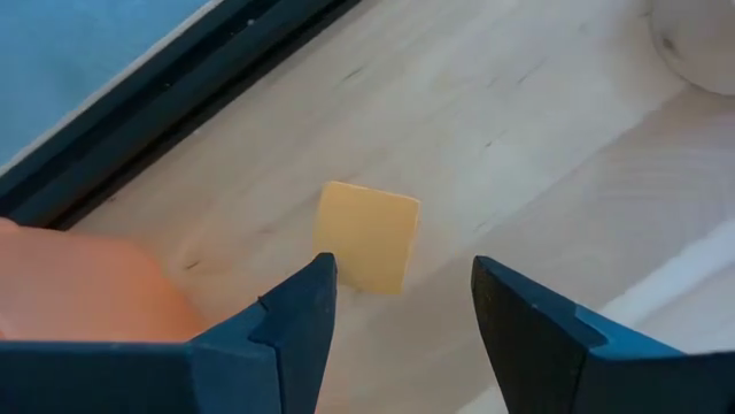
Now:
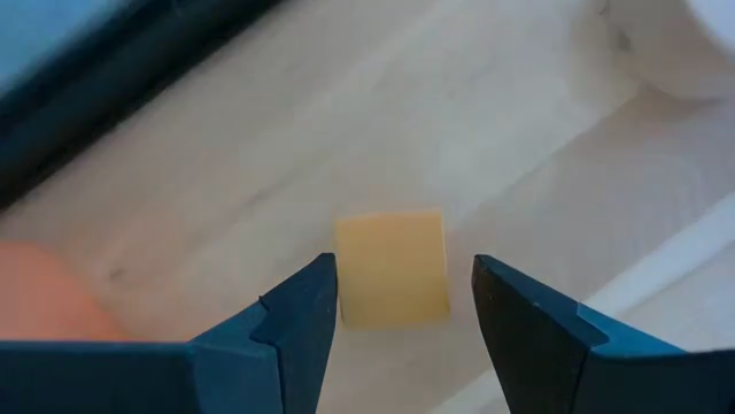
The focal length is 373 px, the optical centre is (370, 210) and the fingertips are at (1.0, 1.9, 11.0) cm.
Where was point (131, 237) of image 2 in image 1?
[205, 228]
